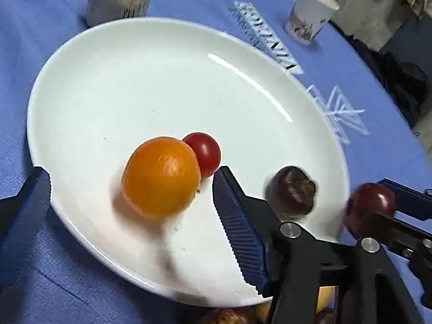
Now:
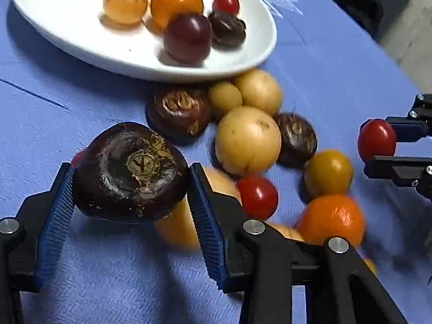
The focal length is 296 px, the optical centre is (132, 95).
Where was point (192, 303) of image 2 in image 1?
out of view
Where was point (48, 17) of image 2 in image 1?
[77, 158]
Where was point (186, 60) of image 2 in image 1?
hidden
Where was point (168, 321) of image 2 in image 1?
out of view
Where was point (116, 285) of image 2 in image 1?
out of view
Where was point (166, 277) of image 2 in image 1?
out of view
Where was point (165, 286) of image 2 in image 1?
out of view
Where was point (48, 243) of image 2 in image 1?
on the gripper
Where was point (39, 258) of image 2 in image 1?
on the gripper
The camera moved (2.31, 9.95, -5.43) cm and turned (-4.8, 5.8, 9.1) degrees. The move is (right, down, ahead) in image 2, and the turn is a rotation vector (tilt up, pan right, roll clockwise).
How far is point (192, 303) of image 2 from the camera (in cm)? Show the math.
Match in image 1: out of view, so can't triangulate
Estimated depth ≈ 12.3 cm
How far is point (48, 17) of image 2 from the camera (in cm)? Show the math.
Match in image 1: (77, 158)
Lens distortion: too large to triangulate
Estimated depth ≈ 24.1 cm
